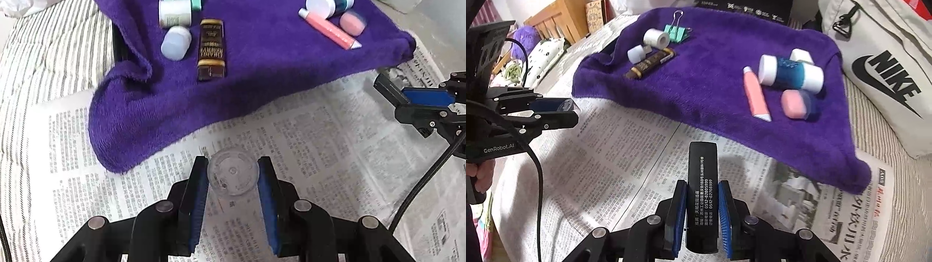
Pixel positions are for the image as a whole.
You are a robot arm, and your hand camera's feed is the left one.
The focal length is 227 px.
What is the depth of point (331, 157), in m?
0.17
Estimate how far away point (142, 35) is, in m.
0.20
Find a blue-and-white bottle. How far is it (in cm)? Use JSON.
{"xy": [331, 1], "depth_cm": 23.1}
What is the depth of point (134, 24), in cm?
18.7
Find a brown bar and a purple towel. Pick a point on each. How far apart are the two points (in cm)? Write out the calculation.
Brown bar: pixel (212, 49), depth ≈ 19.2 cm
Purple towel: pixel (254, 56), depth ≈ 20.7 cm
Gap across the image ≈ 3.8 cm
Depth gap = 20.7 - 19.2 = 1.5 cm
Distance = √(gap across the image² + depth gap²) = √(3.8² + 1.5²) = 4.1 cm
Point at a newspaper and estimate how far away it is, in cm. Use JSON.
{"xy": [328, 145], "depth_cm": 17.4}
